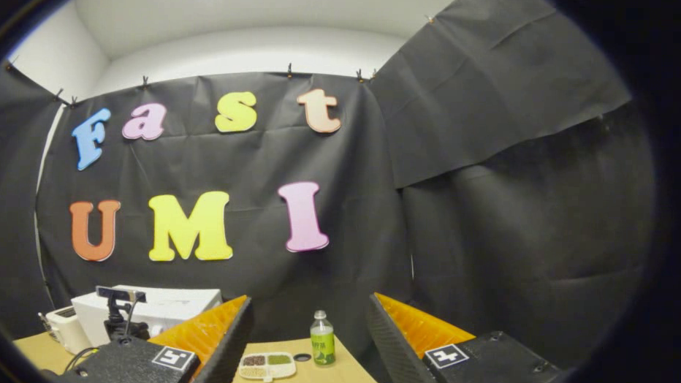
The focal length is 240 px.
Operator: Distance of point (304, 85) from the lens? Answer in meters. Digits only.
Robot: 1.087
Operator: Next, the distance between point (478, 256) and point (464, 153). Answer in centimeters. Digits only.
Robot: 35.9
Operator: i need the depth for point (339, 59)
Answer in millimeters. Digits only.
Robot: 1354
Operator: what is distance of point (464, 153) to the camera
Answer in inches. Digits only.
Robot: 26.3
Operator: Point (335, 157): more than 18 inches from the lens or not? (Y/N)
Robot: Y.
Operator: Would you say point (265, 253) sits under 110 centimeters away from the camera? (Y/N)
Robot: Y.
